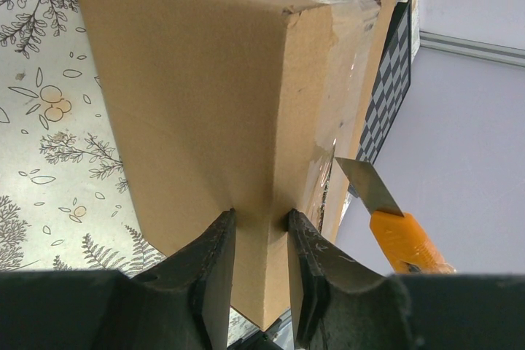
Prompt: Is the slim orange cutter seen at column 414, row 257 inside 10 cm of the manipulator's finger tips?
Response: Yes

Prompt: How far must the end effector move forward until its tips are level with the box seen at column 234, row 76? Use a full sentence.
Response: Measured along the approach axis, the fingertips are short of the box seen at column 234, row 76 by 1.4 cm.

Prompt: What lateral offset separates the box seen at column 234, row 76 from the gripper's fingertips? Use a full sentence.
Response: The side-to-side move that centers the gripper on the box seen at column 234, row 76 is 1.0 cm left.

